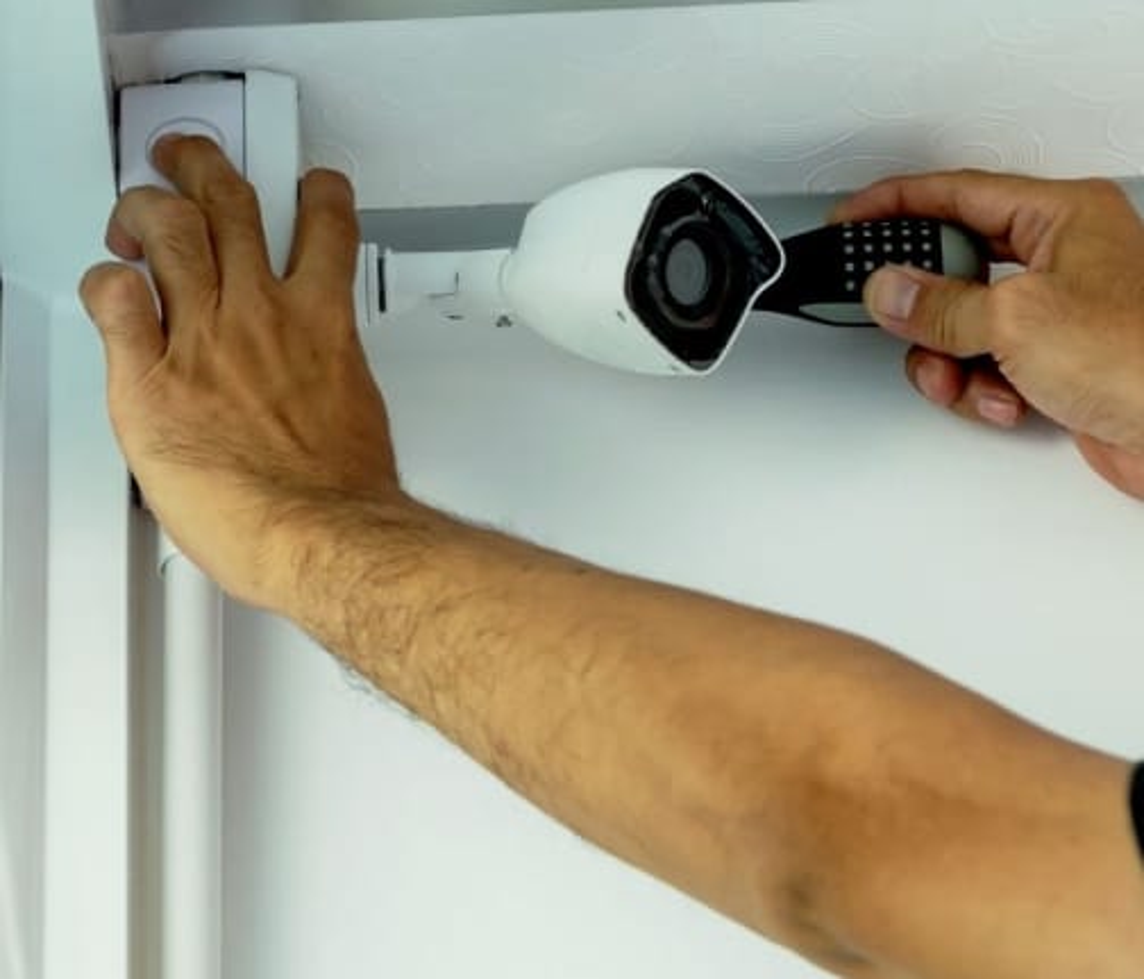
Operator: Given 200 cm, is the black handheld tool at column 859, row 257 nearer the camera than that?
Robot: yes
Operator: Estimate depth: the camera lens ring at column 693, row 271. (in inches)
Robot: 39.6 in
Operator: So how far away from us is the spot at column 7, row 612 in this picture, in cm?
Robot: 101.7 cm
